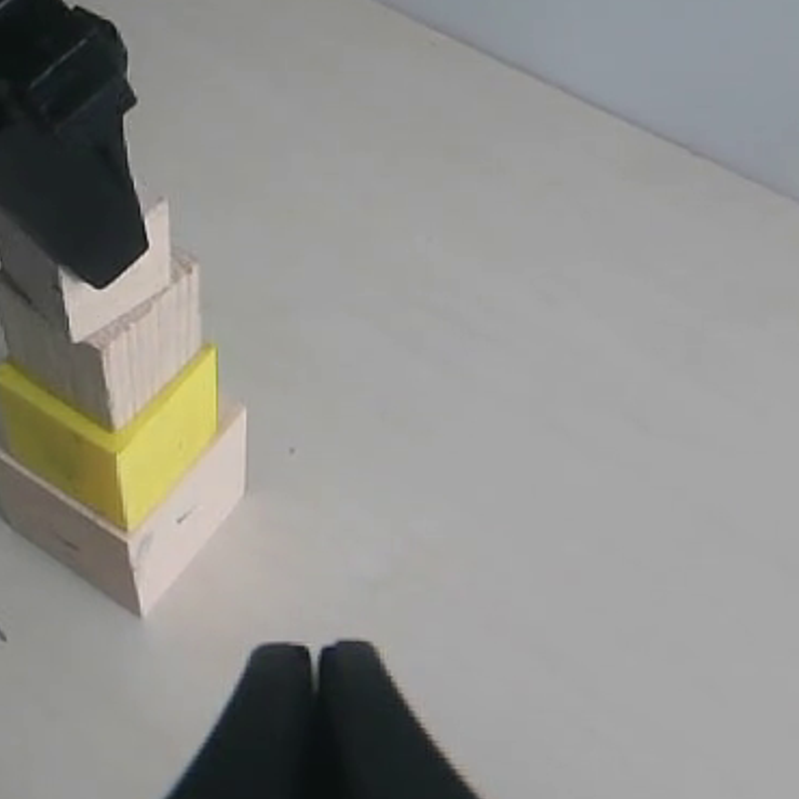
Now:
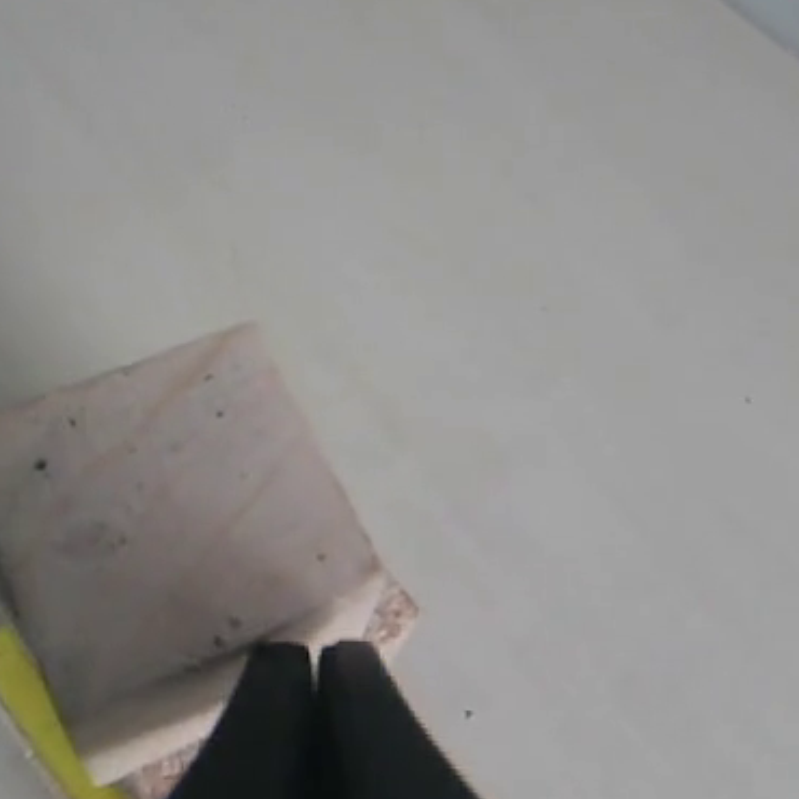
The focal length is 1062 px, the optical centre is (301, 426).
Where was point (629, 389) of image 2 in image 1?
[354, 248]
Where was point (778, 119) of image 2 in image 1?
[419, 65]
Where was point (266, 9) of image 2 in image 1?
hidden
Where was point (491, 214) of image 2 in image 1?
[242, 161]
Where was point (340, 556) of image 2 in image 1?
[146, 199]
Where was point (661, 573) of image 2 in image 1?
[395, 348]
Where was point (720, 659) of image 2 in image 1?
[439, 387]
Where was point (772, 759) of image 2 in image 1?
[479, 432]
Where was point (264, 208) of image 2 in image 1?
hidden
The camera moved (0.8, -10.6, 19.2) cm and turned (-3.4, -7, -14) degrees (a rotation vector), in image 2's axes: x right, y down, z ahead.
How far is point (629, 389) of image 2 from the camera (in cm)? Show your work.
In image 1: (354, 248)
Lens distortion: small
Without the rotation = (354, 248) rotated by (3.4, 7, 14) degrees = (536, 214)
Shift in y = 214 − 389 = -175 px
Pixels from centre = 214 − 426 = -212 px
Depth = (focal length × move down − pixels from centre × move ahead) ÷ shift = (1062 × (-10.6) − (-212) × 19.2) ÷ (-175) = (-11257.2 − (-4070.4)) ÷ (-175) = -7186.8 ÷ (-175) = 41.1 cm
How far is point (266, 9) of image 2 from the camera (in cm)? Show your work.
In image 1: hidden, so can't triangulate
Estimated depth ≈ 49.6 cm
